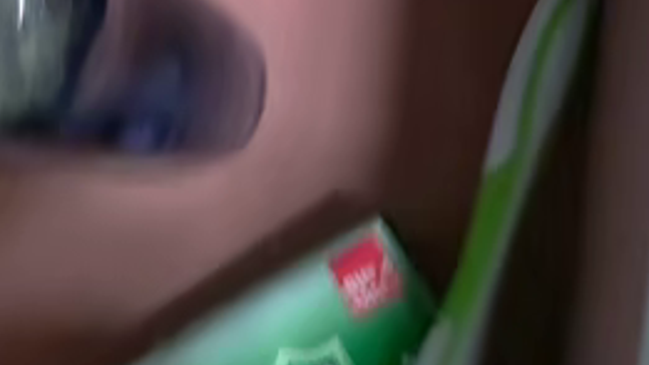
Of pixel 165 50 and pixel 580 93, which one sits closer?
pixel 165 50

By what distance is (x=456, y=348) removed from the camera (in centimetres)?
15.2

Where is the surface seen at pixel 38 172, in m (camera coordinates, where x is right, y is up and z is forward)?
(-0.073, 0.003, 0.199)

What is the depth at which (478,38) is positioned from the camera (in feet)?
0.59

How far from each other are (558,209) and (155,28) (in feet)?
0.30

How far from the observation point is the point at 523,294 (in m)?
0.17

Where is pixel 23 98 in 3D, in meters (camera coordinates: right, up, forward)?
(-0.042, 0.012, 0.108)

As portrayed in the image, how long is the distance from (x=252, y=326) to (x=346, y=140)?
5.1 centimetres

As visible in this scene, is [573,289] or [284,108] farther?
[284,108]

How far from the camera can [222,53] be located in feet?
0.55

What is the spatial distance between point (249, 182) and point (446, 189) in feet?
0.15

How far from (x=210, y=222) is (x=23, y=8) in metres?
0.09

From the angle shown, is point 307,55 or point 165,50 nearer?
point 165,50

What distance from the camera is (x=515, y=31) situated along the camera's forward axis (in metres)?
0.18

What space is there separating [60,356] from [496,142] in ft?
0.38

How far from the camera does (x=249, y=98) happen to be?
0.590ft

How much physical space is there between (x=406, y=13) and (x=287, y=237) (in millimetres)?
56

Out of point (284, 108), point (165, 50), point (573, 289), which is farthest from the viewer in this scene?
point (284, 108)

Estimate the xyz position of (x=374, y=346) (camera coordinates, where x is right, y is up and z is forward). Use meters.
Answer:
(0.009, -0.031, 0.155)

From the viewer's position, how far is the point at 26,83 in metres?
0.11

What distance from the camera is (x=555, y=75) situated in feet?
0.56

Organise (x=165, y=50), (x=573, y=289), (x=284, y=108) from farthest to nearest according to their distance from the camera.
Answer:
(x=284, y=108)
(x=573, y=289)
(x=165, y=50)

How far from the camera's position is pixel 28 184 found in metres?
0.20
